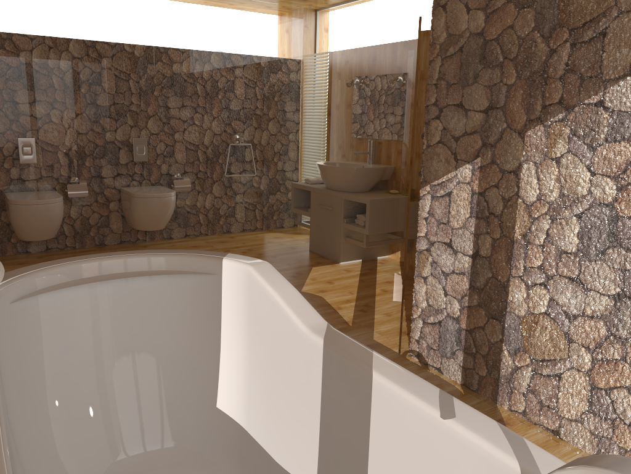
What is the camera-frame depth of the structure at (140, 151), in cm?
478.2
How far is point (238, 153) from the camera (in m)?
5.169
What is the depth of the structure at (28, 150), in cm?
431.1
